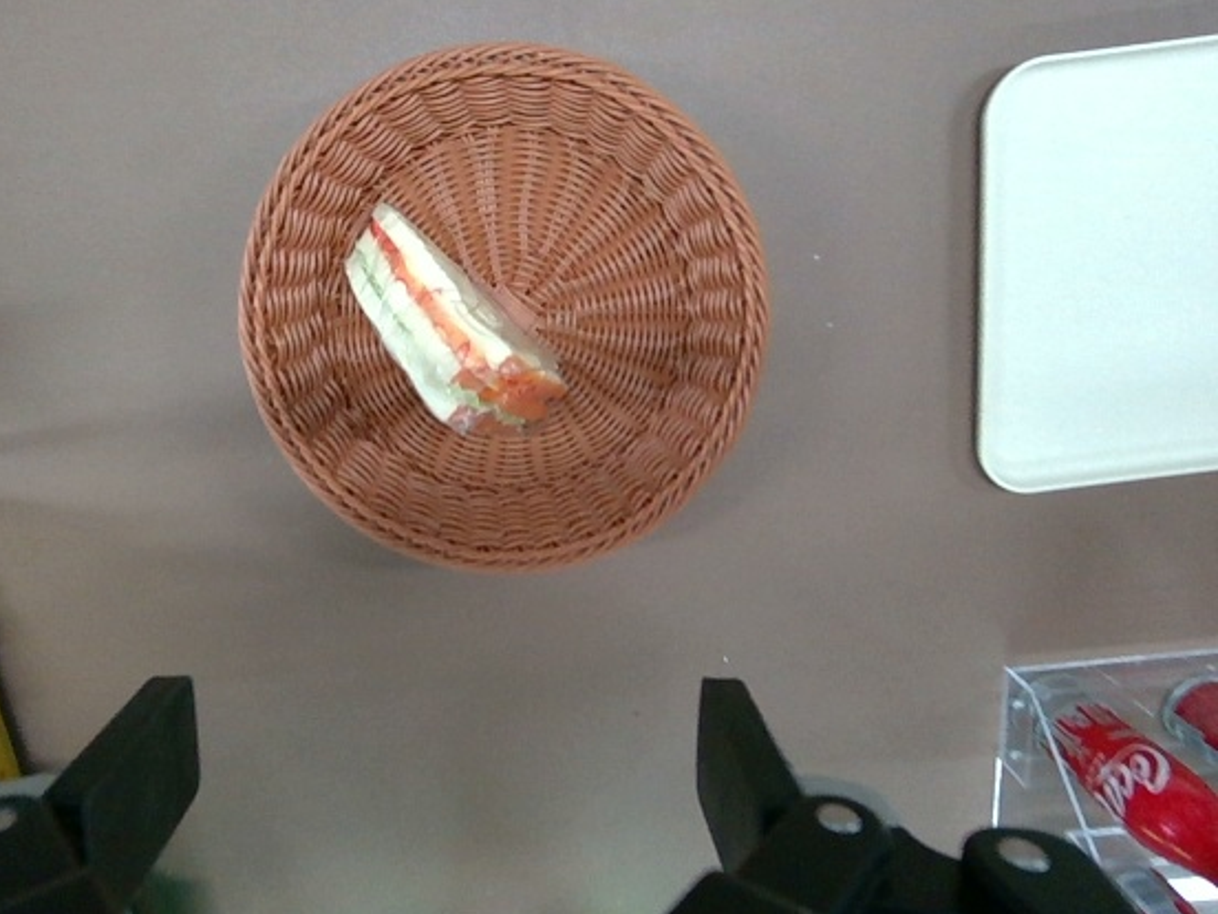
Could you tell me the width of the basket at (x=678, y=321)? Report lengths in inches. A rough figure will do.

11

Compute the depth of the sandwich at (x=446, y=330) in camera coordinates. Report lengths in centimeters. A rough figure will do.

42

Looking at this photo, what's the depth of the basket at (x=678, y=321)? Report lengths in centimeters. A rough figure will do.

52

